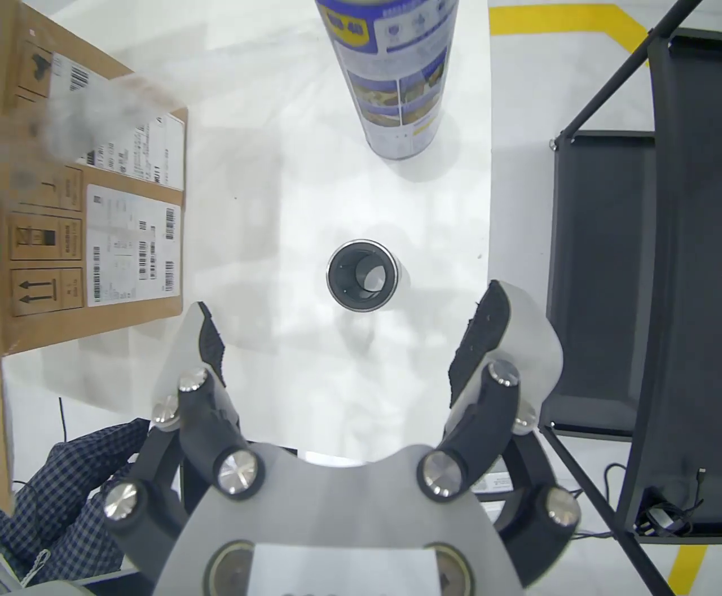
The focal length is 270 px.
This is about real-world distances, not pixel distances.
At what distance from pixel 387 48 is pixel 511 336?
0.435 feet

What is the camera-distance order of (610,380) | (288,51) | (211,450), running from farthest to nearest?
1. (610,380)
2. (288,51)
3. (211,450)

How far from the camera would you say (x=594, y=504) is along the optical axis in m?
0.432

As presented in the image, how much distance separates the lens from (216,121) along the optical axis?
0.283 m

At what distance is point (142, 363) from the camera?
0.333 metres

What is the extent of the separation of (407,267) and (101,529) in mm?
900

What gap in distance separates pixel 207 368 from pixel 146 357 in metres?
0.336

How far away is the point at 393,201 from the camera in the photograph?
0.248 m

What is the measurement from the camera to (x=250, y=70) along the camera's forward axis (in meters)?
0.269

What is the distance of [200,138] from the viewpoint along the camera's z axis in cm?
28.9

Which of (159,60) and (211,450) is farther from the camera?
(159,60)

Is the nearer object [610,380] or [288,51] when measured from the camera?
[288,51]

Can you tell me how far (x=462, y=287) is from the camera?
9.48 inches

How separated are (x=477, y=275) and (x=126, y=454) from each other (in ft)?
3.438

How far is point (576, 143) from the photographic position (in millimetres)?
686

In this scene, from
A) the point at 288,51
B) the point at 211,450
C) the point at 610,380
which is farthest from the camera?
the point at 610,380

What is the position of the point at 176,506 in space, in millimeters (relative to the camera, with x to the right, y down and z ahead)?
(-45, 57, 64)

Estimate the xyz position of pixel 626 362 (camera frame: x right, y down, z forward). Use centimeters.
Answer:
(73.4, 21.0, 65.8)

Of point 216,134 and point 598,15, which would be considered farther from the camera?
point 598,15

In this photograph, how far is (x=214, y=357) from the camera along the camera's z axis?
0.094 m

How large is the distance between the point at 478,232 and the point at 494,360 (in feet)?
0.597

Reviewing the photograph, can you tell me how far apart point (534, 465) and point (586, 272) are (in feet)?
2.775

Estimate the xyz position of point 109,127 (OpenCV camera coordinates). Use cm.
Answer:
(-20.5, -13.1, 21.1)
